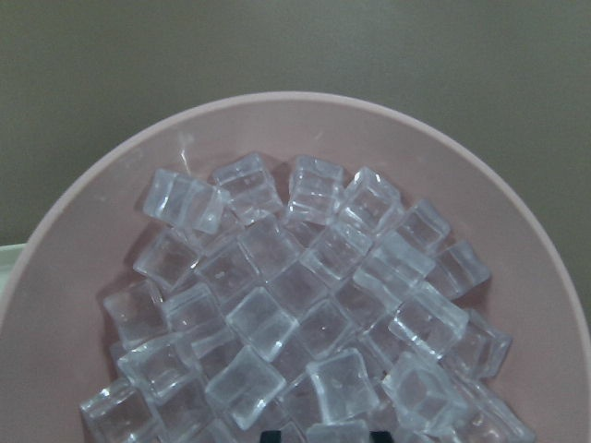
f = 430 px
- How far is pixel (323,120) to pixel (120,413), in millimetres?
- About 139 mm.
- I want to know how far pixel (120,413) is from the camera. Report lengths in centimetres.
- The depth is 16.7 cm.
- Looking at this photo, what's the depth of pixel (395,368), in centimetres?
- Somewhere near 17.6 cm.
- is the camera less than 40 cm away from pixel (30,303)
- yes
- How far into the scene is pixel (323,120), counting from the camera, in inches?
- It's 6.6 in away.
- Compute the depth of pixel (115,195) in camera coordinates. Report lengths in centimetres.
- I'd estimate 15.8 cm.
